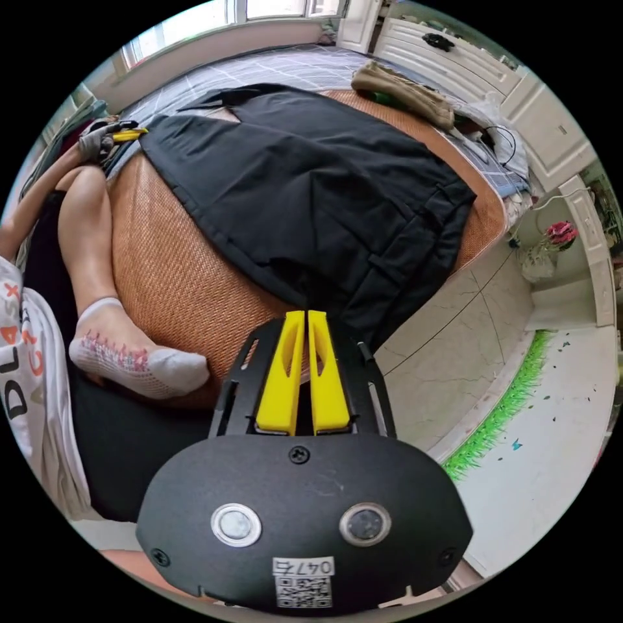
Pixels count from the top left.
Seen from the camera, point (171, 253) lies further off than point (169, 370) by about 5.6 cm.
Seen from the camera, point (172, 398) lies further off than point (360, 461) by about 13.0 cm.
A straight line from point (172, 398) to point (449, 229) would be 47.7 cm long.
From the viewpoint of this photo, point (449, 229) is 23.2 cm away.
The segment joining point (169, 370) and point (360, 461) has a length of 17.6 cm.
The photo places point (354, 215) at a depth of 20.6 cm.
